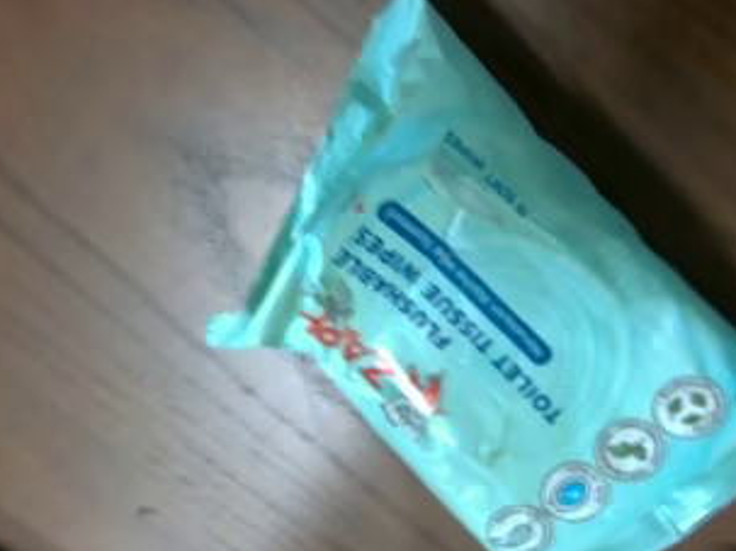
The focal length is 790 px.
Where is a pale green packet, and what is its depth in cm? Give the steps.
Pixel: (574, 401)
Edge pixels: (312, 165), (685, 533)
Size in the image = √((685 - 312)² + (533 - 165)²) = 524 px
True size ≈ 11.6 cm
Distance from the camera = focal length · true size / size in the image = 790 · 11.6 / 524 = 17.5 cm
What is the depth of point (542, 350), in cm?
16.3
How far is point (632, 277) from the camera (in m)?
0.155
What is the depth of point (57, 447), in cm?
24.7
